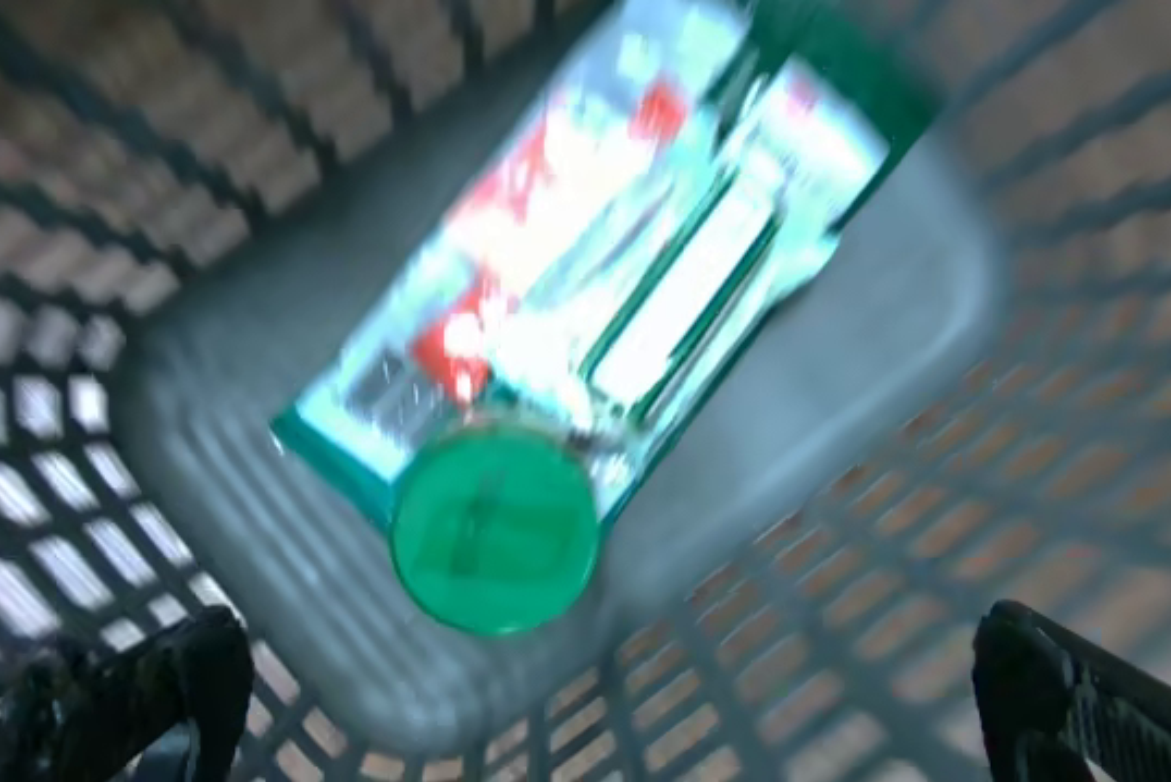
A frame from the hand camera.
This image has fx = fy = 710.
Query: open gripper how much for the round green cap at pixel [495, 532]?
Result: 0.066 m.
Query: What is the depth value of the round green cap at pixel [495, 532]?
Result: 0.217 m.
